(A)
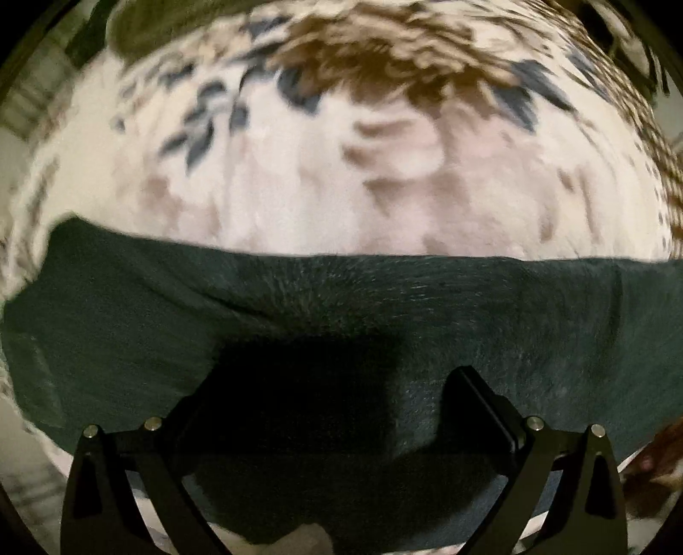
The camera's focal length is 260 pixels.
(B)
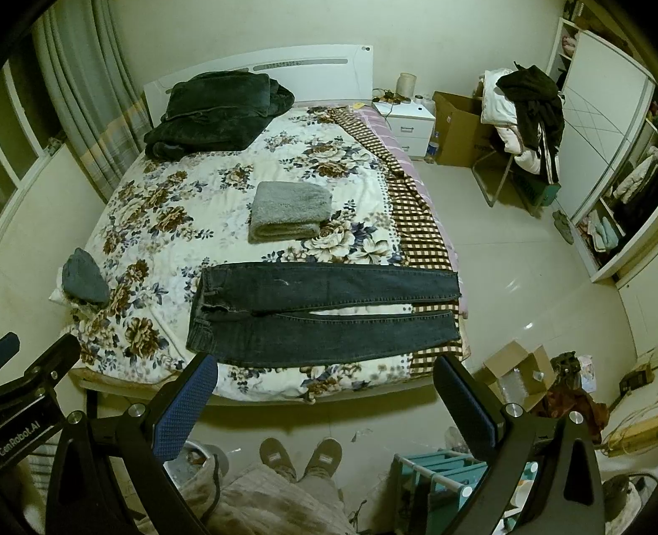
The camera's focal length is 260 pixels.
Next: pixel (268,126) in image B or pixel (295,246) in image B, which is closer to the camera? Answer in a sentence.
Pixel (295,246) in image B is closer.
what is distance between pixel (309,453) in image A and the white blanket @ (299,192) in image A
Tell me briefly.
Around 0.105m, point to point.
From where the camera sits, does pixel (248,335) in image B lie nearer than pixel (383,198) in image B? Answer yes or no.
Yes
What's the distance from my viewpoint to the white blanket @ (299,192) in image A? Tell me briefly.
Close to 0.094m.
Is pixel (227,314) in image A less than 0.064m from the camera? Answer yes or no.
No
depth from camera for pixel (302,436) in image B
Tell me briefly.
Around 0.959m.
